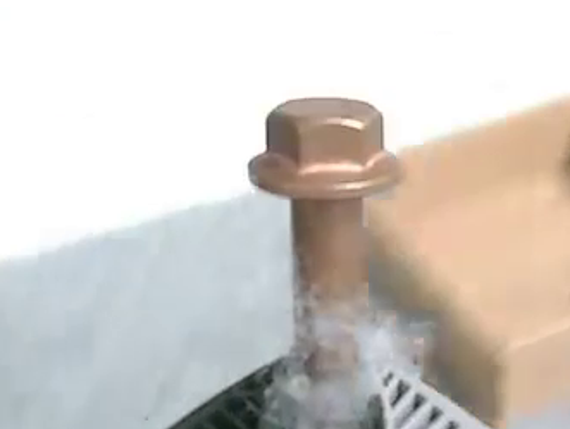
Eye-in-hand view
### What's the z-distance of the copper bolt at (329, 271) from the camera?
11.6 centimetres.

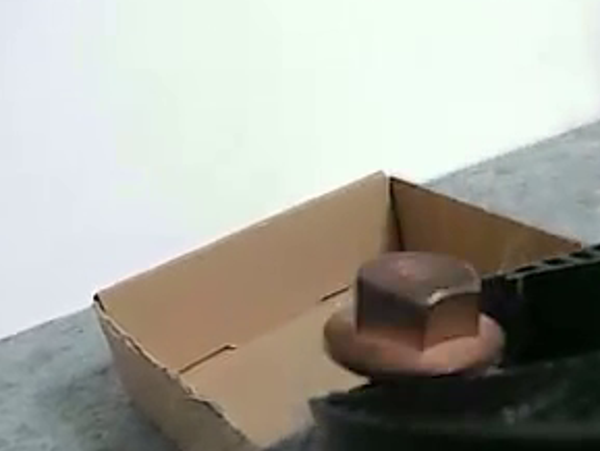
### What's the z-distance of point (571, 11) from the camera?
60.6 centimetres.

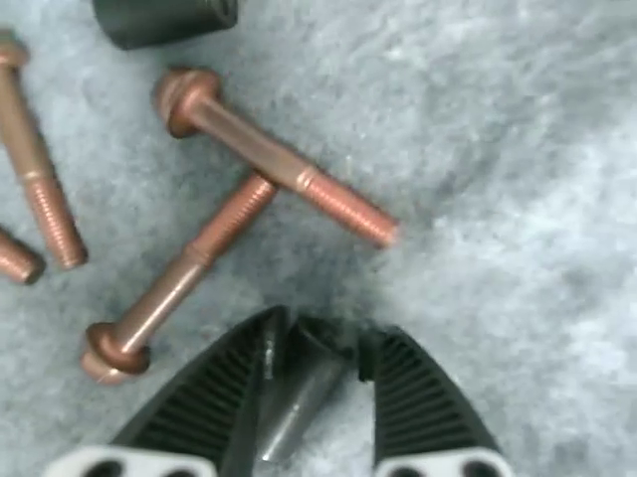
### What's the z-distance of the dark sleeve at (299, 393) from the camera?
11.7 centimetres.

